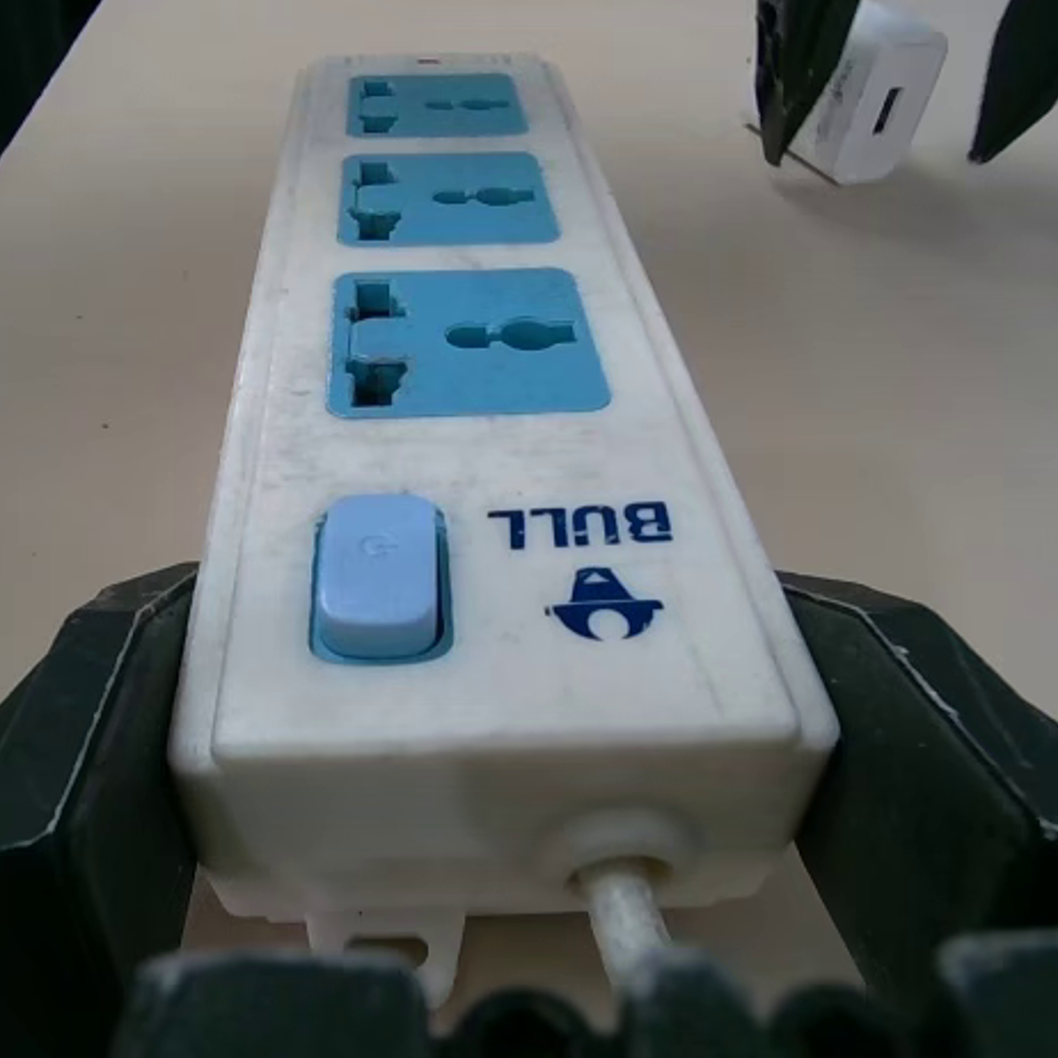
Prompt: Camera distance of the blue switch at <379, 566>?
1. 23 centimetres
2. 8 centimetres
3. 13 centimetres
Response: 2

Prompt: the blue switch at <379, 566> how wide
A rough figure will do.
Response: 1 centimetre.

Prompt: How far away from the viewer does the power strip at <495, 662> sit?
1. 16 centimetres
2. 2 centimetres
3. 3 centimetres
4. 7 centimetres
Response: 4

